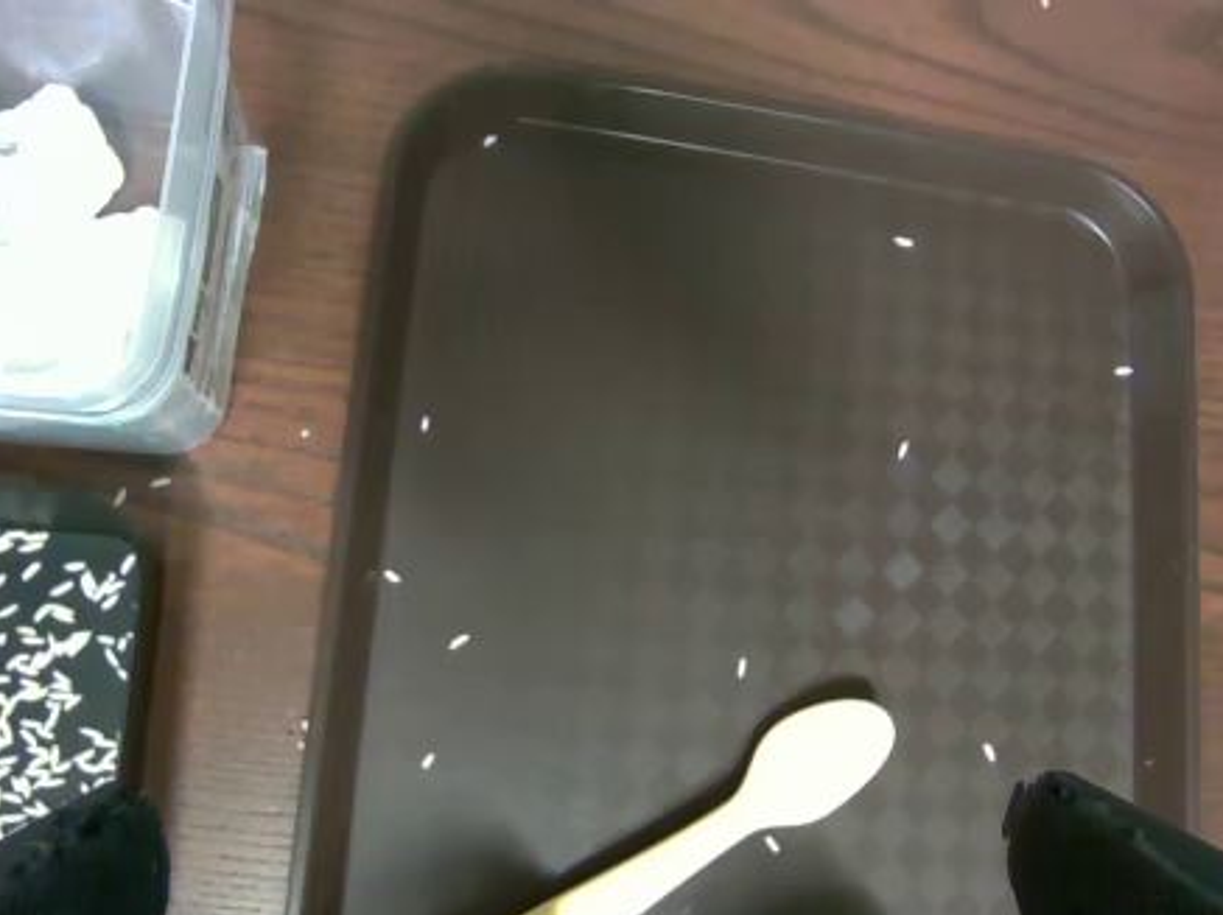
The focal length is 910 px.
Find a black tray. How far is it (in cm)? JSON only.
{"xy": [776, 337], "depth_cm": 32.6}
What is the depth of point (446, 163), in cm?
31.7
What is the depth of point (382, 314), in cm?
30.6
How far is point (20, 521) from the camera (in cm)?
28.1
